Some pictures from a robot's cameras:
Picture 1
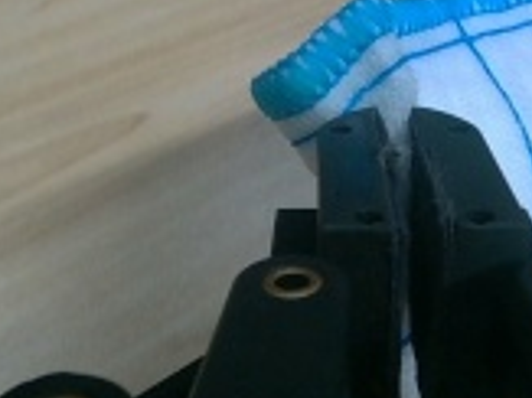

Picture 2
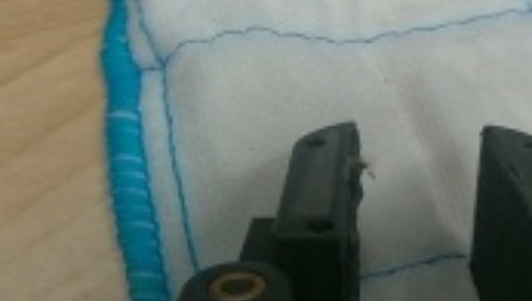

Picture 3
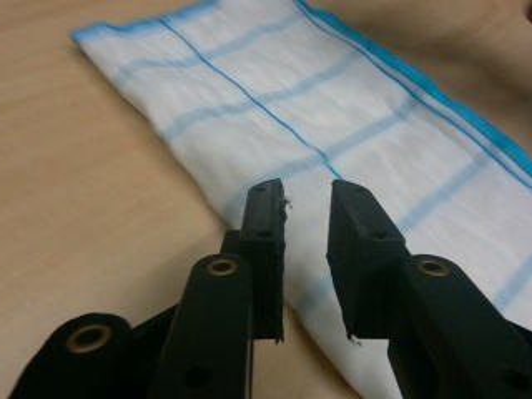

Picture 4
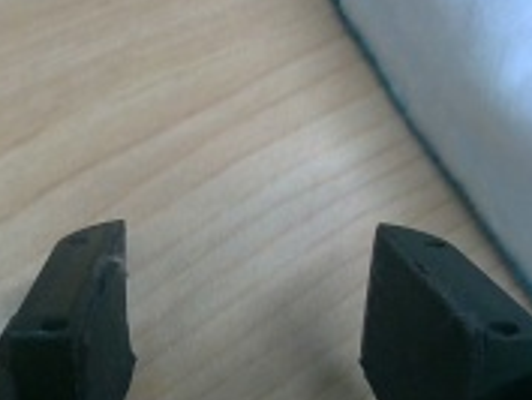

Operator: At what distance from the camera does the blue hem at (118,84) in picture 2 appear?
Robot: 12 centimeters.
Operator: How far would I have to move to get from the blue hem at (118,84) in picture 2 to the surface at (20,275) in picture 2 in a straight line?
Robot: 4 centimeters.
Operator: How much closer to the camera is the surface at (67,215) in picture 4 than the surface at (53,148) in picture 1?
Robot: 6 centimeters.
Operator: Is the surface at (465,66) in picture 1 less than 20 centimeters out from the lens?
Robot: Yes.
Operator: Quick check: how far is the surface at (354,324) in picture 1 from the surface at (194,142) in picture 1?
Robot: 12 centimeters.
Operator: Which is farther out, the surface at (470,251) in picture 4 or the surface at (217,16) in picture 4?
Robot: The surface at (217,16) in picture 4.
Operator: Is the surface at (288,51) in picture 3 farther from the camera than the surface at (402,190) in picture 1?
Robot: Yes.
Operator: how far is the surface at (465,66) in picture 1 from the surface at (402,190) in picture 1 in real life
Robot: 3 centimeters.
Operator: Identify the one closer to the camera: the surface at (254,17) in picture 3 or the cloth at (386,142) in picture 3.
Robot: The cloth at (386,142) in picture 3.
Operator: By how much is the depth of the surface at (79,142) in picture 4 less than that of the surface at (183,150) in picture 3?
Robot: 4 centimeters.
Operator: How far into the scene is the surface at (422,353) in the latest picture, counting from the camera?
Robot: 8 centimeters.
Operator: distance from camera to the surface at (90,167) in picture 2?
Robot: 12 centimeters.
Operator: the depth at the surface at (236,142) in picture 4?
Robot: 13 centimeters.
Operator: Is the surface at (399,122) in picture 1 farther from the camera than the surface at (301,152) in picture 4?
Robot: No.
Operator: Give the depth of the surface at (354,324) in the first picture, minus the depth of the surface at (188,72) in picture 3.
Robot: -11 centimeters.
